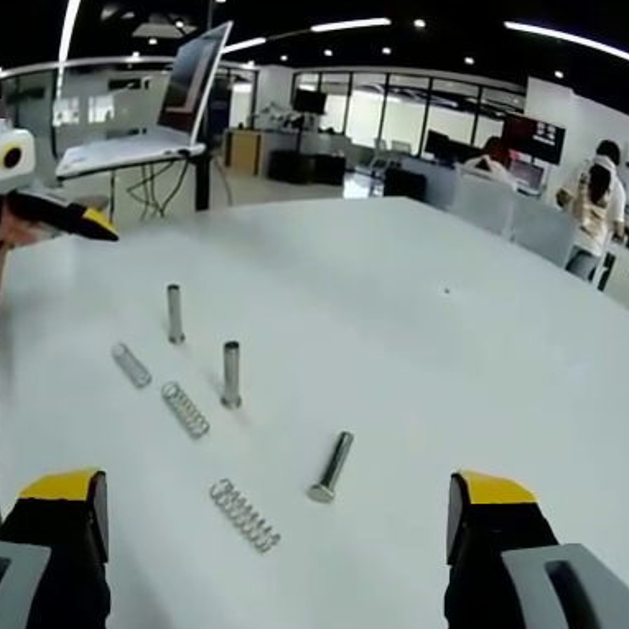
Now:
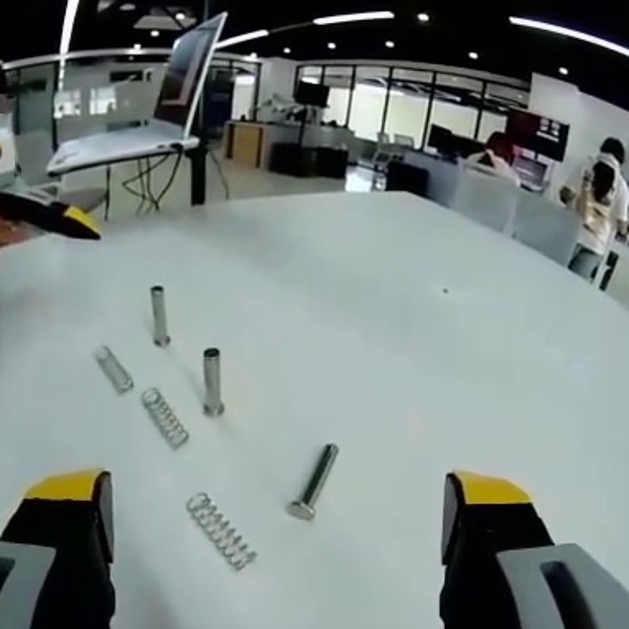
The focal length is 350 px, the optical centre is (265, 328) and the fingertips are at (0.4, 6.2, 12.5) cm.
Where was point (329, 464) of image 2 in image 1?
[345, 451]
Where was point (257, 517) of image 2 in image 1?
[279, 501]
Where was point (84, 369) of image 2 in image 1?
[101, 366]
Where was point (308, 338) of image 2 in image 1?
[317, 335]
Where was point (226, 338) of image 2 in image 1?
[241, 334]
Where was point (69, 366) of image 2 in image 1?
[85, 363]
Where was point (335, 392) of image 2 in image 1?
[345, 386]
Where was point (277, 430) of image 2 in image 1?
[293, 420]
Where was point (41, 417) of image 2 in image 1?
[60, 412]
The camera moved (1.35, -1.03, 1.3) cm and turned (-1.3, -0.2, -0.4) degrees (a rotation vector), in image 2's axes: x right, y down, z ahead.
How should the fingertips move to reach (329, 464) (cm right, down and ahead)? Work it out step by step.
Same point in image 1: (345, 451)
Lens distortion: too large to triangulate
Depth by eye ≈ 22.4 cm
Right of the camera ≈ 4.4 cm
Down from the camera ≈ 9.3 cm
From the fingertips = (right, down, depth) − fingertips = (4.4, 9.3, 22.4) − (0.4, 6.2, 12.5) = (4.0, 3.1, 9.9) cm
Is that point where the fingertips would close? no
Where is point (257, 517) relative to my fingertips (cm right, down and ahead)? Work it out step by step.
Same point in image 1: (279, 501)
Lens distortion: too large to triangulate
Depth by eye ≈ 19.5 cm
Right of the camera ≈ -0.5 cm
Down from the camera ≈ 11.8 cm
From the fingertips = (right, down, depth) − fingertips = (-0.5, 11.8, 19.5) − (0.4, 6.2, 12.5) = (-0.9, 5.6, 7.0) cm
Is that point where the fingertips would close? no
